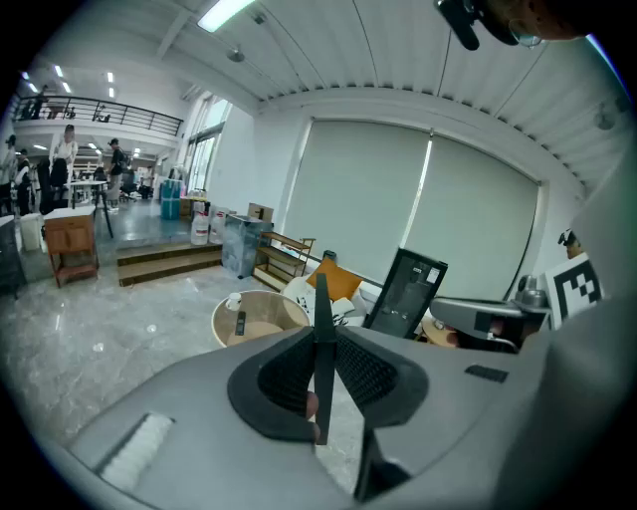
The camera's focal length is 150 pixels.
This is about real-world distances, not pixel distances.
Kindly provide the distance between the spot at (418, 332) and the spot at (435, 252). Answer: 94 centimetres
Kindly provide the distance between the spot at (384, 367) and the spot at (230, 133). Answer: 400 centimetres
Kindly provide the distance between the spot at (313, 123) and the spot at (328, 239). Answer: 186 centimetres
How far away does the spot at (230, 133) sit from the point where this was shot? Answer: 240 centimetres
